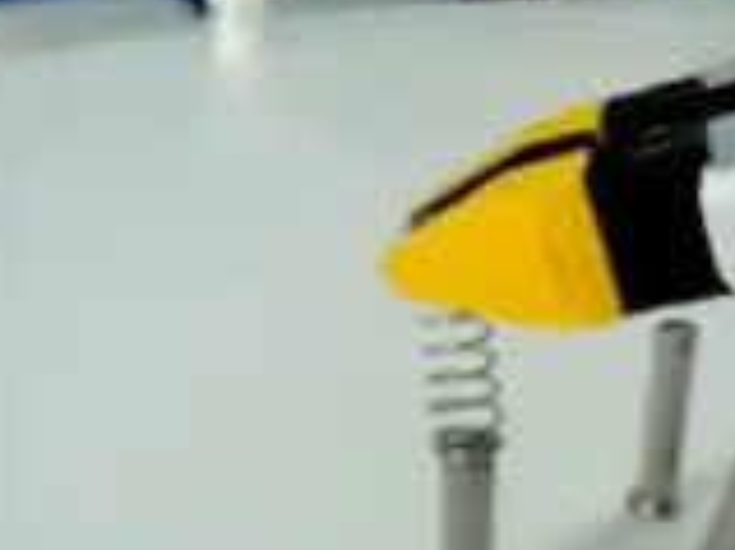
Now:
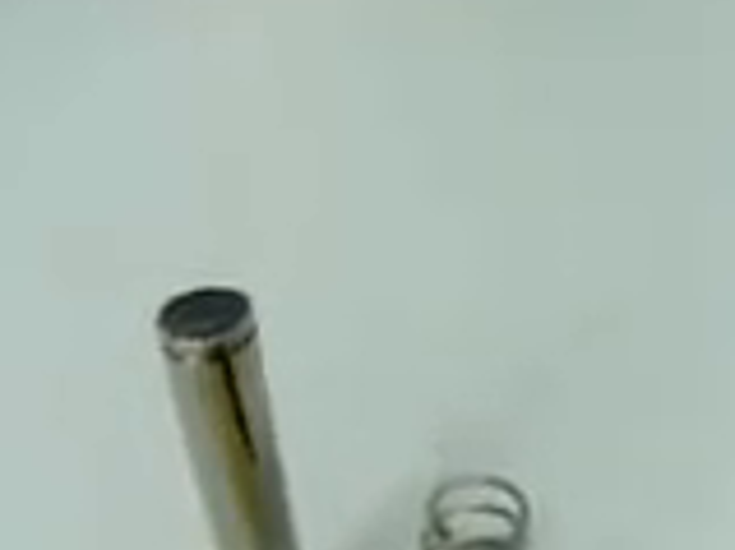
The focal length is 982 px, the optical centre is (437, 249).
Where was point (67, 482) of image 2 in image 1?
[528, 427]
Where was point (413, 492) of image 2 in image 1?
[724, 459]
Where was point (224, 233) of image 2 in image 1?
hidden
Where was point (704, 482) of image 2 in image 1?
out of view
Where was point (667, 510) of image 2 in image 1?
out of view
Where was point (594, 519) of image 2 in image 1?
out of view
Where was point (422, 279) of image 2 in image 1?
out of view
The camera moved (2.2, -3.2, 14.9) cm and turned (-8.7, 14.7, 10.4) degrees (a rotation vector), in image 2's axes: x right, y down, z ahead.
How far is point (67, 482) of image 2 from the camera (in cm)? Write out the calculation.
Match in image 1: (528, 427)
Lens distortion: too large to triangulate
Depth: about 16.8 cm
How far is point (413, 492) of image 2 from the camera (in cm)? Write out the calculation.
Match in image 1: (724, 459)
Lens distortion: too large to triangulate
Depth: about 16.5 cm
